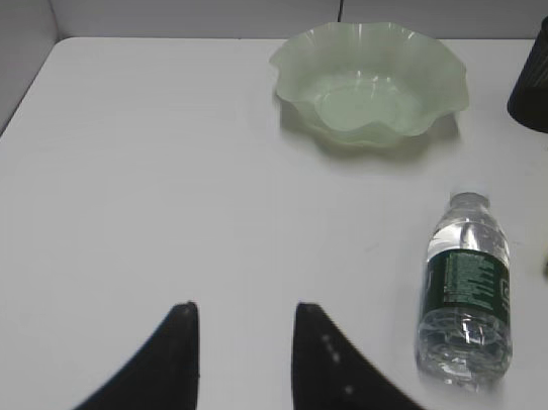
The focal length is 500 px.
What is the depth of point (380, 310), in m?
0.404
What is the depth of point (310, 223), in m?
0.468
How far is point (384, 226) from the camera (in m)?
0.464
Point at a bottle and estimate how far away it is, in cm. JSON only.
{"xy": [468, 291], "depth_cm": 34.9}
